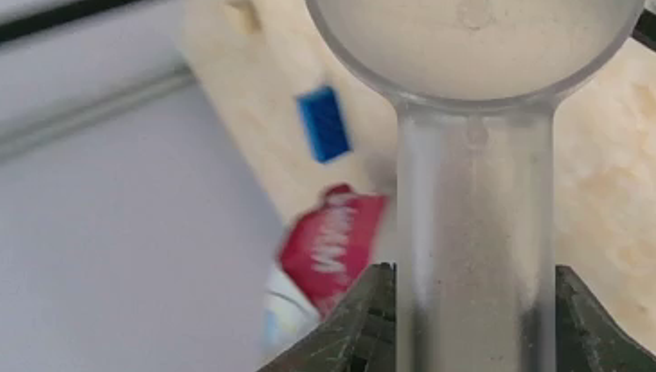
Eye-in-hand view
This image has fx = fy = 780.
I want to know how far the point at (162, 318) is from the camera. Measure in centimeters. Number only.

102.2

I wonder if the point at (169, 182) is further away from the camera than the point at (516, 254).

Yes

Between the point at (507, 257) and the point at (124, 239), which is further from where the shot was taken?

point at (124, 239)

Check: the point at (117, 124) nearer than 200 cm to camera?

Yes

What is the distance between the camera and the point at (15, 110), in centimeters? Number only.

101.9

